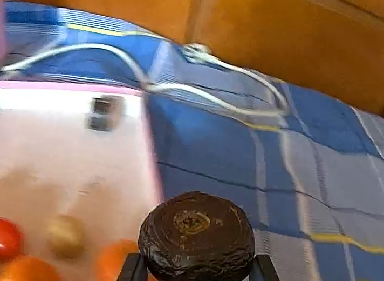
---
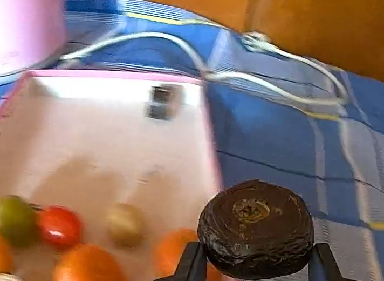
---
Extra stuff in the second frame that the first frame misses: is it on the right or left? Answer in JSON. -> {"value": "left"}
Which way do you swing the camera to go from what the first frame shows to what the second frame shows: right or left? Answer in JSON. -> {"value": "left"}
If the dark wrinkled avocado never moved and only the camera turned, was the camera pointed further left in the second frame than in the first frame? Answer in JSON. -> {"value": "yes"}
